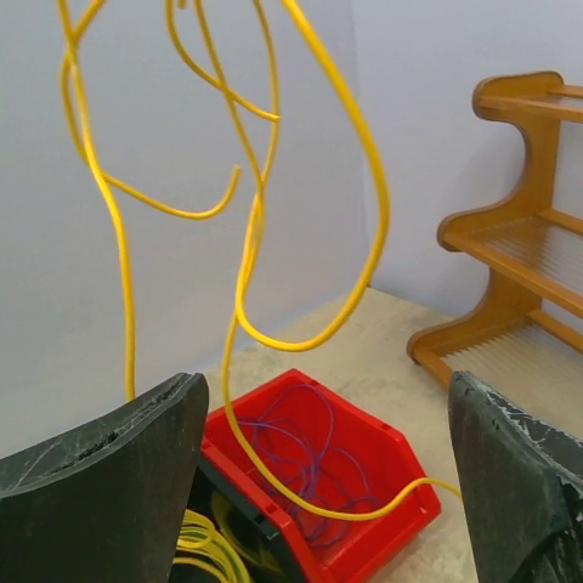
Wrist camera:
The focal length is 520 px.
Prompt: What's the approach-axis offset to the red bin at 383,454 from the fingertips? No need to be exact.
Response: Something like 11 centimeters.

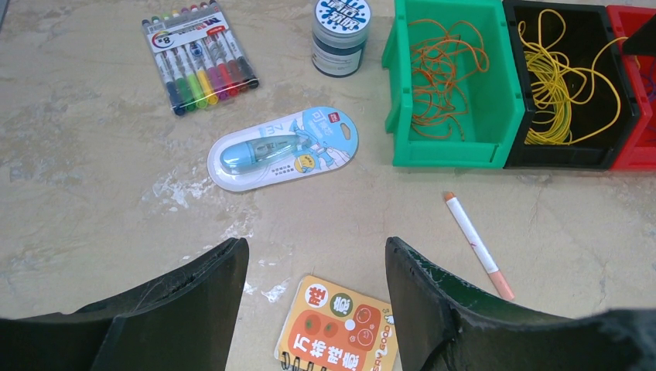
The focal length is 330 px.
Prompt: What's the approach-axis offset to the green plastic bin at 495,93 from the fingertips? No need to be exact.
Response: Something like 23 centimeters.

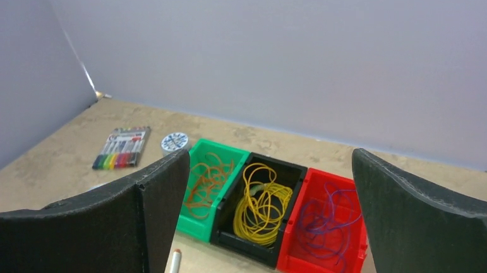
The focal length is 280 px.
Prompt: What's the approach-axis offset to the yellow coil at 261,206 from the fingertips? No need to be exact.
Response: Something like 12 centimeters.

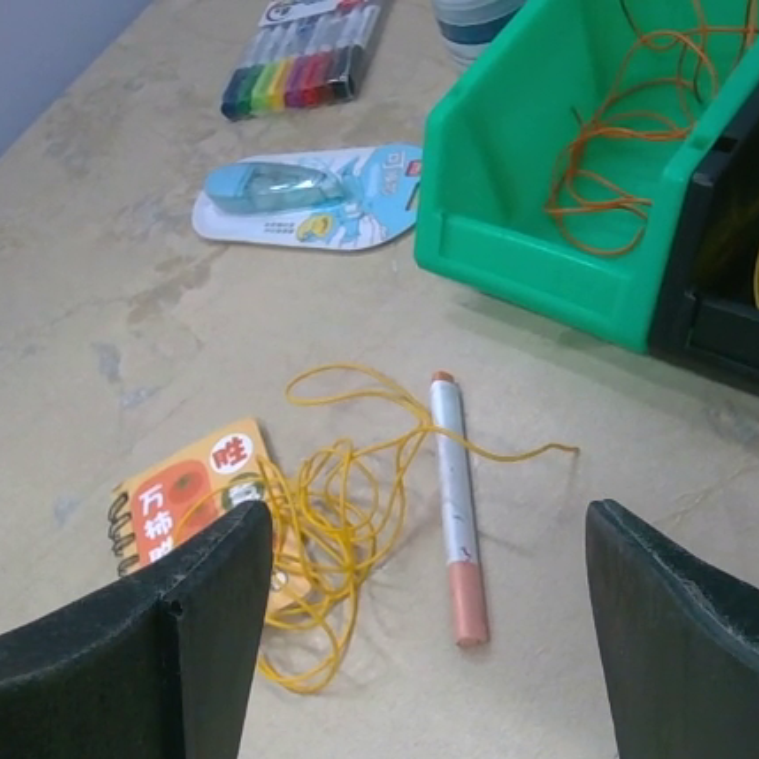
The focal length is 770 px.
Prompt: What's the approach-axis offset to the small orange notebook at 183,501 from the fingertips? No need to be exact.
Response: Something like 12 centimeters.

